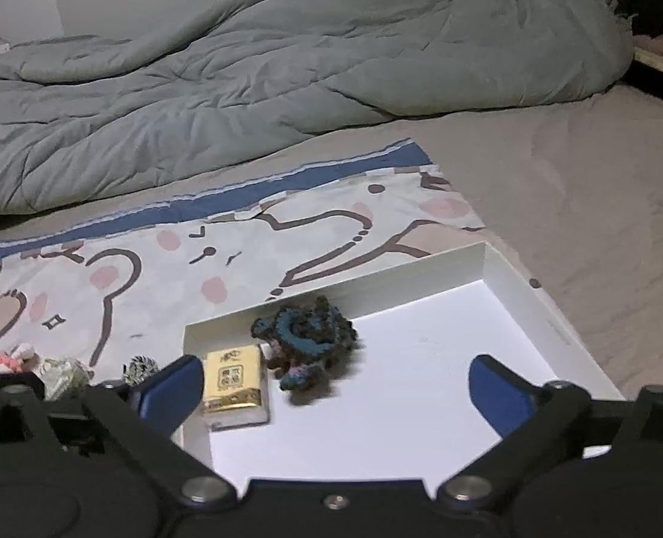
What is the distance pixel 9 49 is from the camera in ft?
2.737

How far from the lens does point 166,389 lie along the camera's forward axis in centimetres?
10.7

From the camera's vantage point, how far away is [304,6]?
0.925 meters

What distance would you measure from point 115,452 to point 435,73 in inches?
34.18

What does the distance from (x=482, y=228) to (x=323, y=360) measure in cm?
26.6

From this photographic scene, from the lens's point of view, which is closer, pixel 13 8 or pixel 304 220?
pixel 304 220

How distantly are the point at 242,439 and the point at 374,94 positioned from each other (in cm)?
65.5

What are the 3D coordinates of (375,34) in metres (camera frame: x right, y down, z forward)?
(0.095, -0.515, 0.887)

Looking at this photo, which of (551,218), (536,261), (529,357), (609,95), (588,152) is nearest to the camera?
(529,357)

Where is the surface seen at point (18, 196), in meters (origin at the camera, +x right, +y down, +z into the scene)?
(-0.588, -0.129, 0.684)

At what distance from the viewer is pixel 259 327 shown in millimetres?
404

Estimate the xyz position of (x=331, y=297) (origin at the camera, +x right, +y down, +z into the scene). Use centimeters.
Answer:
(0.0, 2.7, 42.9)

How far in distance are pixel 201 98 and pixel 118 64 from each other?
0.326m

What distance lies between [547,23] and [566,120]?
0.266 metres

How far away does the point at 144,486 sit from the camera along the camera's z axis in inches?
2.13

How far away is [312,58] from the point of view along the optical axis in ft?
2.581

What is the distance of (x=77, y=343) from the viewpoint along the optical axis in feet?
1.495

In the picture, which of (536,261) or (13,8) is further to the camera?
(13,8)

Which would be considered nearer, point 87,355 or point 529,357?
point 529,357

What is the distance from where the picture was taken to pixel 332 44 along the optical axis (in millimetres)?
825

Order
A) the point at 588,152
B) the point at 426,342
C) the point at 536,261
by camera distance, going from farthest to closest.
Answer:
the point at 588,152
the point at 536,261
the point at 426,342

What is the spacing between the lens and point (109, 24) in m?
0.994

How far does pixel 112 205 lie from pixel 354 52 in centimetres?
53.7
